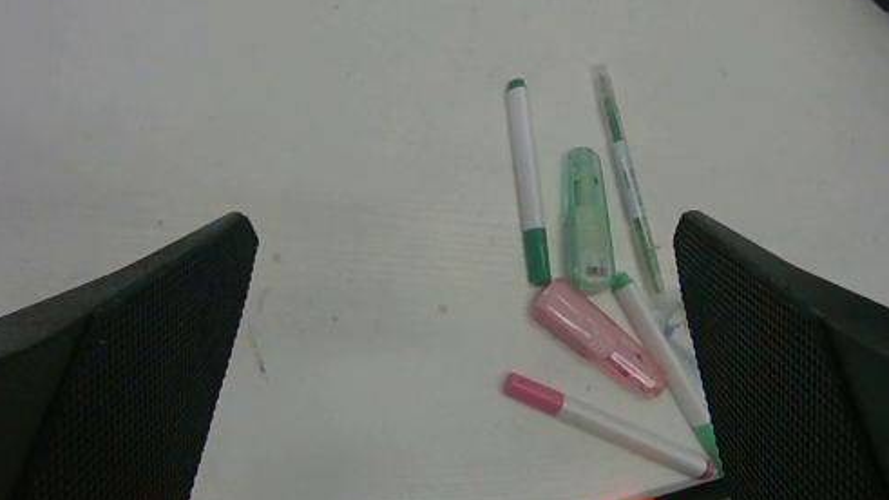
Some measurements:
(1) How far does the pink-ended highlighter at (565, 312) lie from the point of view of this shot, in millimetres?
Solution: 384
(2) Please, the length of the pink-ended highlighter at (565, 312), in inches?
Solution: 3.4
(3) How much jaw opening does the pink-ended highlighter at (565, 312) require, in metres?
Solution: 0.024
